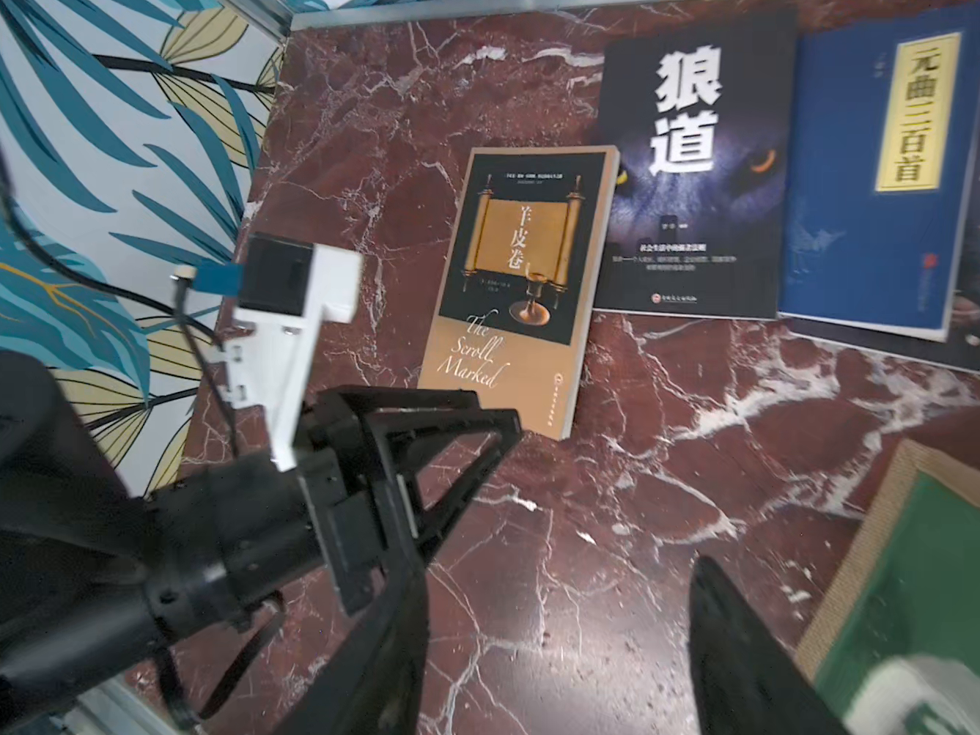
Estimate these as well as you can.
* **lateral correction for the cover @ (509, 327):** Left.
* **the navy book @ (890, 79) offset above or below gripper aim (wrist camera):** 0.065 m up.
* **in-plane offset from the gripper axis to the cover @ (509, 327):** 0.038 m left, 0.109 m down.
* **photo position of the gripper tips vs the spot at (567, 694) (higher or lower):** Higher.
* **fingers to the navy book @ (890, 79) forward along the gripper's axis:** 0.274 m.
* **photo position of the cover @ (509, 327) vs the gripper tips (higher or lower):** Higher.
